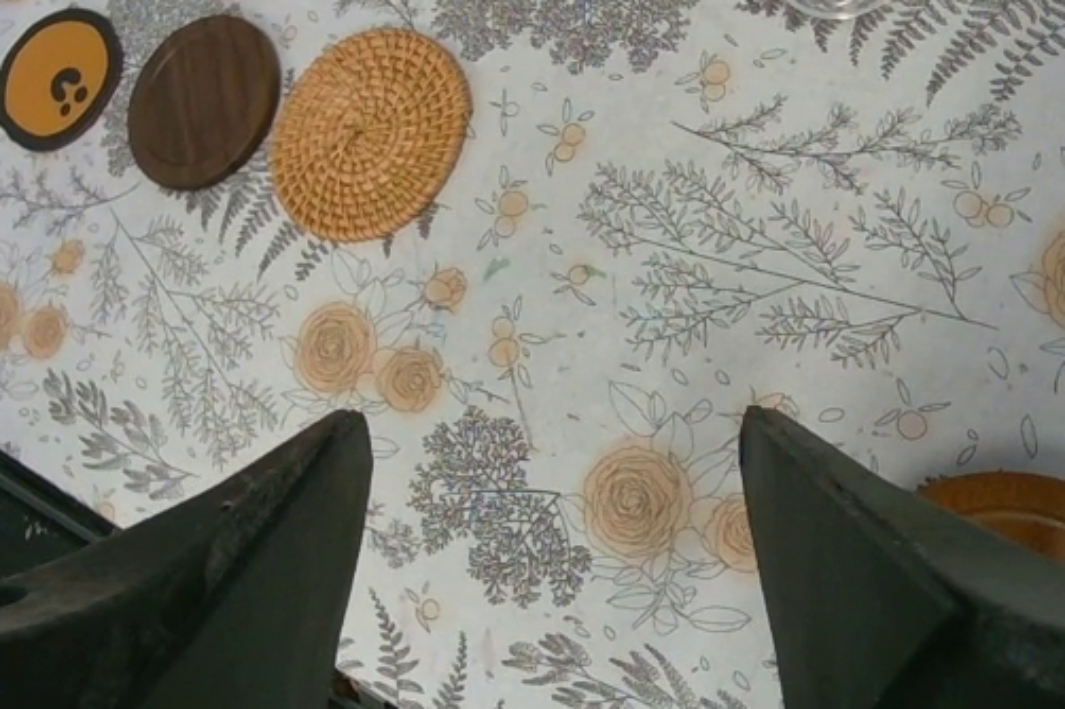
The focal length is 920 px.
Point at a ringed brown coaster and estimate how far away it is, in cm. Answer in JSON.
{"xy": [372, 128], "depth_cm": 40.1}
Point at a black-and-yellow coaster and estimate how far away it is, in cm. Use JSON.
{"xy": [64, 58], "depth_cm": 49.1}
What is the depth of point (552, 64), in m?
0.380
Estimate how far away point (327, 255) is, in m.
0.402
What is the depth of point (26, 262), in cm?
47.3
